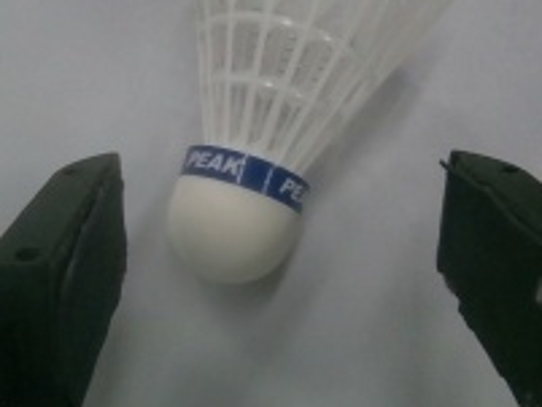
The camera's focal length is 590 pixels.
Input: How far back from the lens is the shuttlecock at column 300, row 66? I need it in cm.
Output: It's about 10.9 cm away.
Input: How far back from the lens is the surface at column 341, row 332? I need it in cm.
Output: It's about 12.9 cm away.
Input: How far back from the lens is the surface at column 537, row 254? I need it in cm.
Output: It's about 7.6 cm away.
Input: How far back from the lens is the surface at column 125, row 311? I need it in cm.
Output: It's about 11.9 cm away.
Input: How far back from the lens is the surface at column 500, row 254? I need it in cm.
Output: It's about 8.5 cm away.
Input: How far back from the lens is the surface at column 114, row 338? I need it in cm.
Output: It's about 11.6 cm away.
